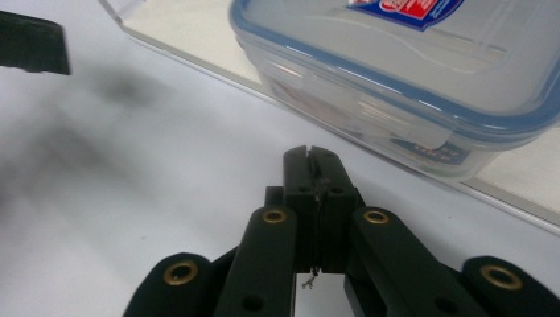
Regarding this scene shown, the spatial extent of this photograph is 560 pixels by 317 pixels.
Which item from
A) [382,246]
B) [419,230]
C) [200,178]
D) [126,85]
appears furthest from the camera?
[126,85]

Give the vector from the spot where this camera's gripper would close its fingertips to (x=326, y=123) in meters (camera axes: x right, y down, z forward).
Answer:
(0.017, -0.025, 0.044)

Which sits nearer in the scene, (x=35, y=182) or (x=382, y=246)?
(x=382, y=246)

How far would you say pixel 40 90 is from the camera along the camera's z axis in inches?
8.93

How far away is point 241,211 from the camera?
148 mm

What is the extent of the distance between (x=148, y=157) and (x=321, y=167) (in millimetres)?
127

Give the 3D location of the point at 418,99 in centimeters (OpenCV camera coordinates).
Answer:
(4.1, -1.7, 8.5)

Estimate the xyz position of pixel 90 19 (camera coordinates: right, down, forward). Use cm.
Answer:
(-17.5, -12.9, 26.4)

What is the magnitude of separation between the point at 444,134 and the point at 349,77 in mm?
35

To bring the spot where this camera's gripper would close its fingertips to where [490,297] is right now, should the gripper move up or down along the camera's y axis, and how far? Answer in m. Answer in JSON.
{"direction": "down", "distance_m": 0.019}

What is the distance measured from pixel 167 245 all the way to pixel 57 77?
186mm

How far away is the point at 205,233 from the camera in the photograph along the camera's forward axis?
0.146 meters

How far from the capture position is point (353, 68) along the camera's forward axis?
95 millimetres

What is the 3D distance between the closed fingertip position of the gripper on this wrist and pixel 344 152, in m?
0.049

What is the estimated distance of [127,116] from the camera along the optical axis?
0.196 meters

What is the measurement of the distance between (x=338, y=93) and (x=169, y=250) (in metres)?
0.112

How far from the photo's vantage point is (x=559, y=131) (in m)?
0.123

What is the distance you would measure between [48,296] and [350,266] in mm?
158

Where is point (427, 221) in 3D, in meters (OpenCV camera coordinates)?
(0.067, 0.029, 0.129)

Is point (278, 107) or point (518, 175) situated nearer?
point (518, 175)

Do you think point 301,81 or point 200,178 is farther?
point 200,178

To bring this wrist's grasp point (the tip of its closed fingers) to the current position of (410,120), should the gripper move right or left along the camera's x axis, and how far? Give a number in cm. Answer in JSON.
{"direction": "right", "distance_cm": 3.4}

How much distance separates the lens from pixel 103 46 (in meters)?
0.239

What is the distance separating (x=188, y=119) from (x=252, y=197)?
0.072 meters

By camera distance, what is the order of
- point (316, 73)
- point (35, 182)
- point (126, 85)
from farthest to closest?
point (126, 85)
point (35, 182)
point (316, 73)

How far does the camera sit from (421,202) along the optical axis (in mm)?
134

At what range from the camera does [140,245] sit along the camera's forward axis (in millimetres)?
150
